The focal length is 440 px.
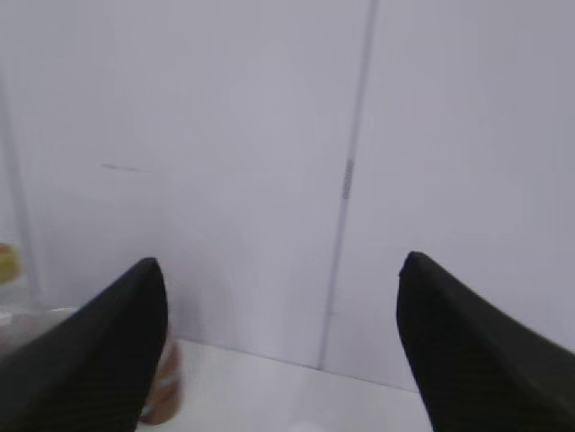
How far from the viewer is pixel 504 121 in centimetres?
37.6

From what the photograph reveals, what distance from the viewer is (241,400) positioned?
479 mm

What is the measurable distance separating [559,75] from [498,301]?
220mm

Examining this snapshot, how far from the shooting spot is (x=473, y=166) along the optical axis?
0.396m

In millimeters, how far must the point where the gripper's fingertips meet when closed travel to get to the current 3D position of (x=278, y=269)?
377

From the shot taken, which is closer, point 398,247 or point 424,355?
point 424,355

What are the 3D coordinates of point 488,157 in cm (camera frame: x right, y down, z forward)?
(17.5, -3.7, 39.0)

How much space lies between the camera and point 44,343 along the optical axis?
80mm

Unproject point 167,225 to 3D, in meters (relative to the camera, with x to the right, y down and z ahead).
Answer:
(-0.140, 0.030, 0.507)

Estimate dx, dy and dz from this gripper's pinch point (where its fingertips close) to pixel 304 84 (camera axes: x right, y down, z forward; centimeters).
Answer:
(1.4, -13.0, 28.0)

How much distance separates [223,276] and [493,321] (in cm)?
45.4

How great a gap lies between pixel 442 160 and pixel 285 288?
0.223 meters

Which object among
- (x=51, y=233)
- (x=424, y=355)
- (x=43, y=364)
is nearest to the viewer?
(x=43, y=364)

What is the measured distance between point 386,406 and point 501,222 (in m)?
0.242

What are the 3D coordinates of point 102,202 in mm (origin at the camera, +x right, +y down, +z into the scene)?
(-218, 3, 517)

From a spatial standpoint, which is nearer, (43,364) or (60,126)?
(43,364)

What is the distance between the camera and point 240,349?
0.555 m

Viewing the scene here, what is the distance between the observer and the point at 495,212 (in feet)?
1.333

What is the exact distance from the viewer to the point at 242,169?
452 mm

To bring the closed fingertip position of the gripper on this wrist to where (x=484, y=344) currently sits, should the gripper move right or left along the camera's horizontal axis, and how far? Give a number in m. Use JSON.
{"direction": "right", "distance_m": 0.035}

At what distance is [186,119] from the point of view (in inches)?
17.46

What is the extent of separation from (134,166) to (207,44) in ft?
0.530

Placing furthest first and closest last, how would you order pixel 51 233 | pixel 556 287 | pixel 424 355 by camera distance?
pixel 51 233
pixel 556 287
pixel 424 355

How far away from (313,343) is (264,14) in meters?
0.363

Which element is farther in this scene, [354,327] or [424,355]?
[354,327]

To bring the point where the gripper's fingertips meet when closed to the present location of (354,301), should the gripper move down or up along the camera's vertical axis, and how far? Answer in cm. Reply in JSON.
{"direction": "down", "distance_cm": 8.7}

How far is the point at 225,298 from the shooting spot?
53.0 cm
